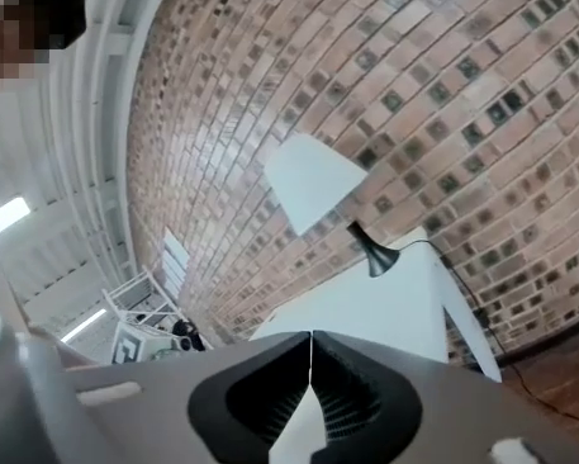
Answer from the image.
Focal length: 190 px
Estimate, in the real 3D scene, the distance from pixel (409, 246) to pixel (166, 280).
About 91.7 inches.
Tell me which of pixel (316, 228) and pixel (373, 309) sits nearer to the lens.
Pixel (373, 309).
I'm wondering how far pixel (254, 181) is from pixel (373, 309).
About 22.6 inches.
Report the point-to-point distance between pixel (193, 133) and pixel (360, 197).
About 29.8 inches.
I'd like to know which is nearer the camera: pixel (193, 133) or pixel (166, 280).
Pixel (193, 133).
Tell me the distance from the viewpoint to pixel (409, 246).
About 15.7 inches.
